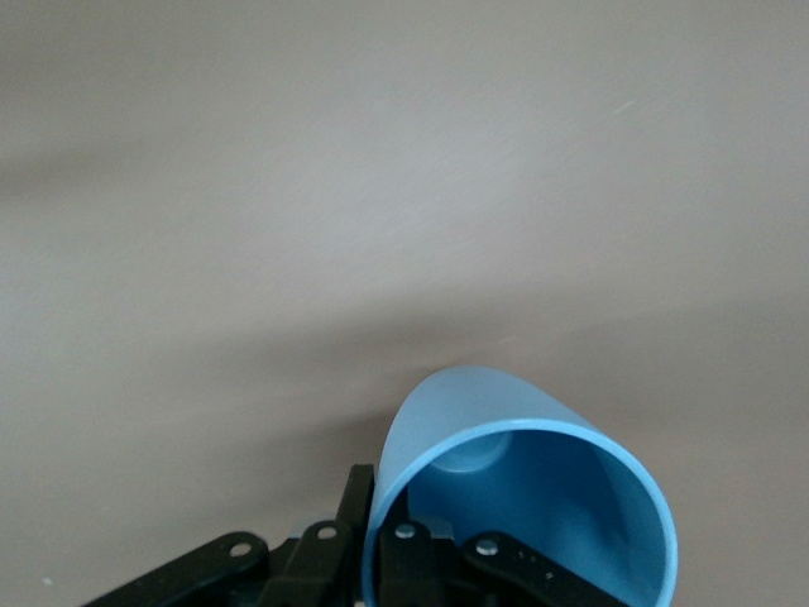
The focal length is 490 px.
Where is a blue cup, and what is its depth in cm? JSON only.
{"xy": [489, 455], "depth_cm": 23.7}
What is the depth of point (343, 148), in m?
0.270
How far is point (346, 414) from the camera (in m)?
0.290
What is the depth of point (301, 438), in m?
0.292
